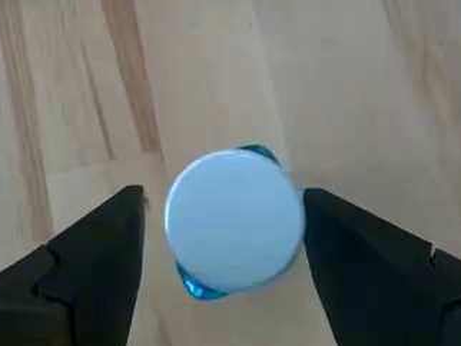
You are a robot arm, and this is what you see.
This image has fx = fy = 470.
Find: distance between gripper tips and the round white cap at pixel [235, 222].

1.4 in

